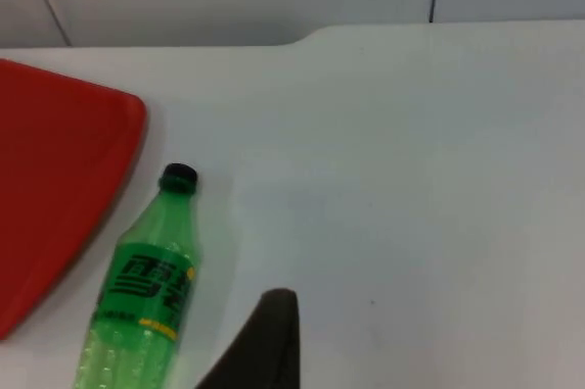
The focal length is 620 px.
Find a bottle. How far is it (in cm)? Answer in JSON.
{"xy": [128, 352], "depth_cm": 41.7}
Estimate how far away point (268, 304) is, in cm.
10.8
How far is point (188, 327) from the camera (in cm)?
48.3
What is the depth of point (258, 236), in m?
0.53
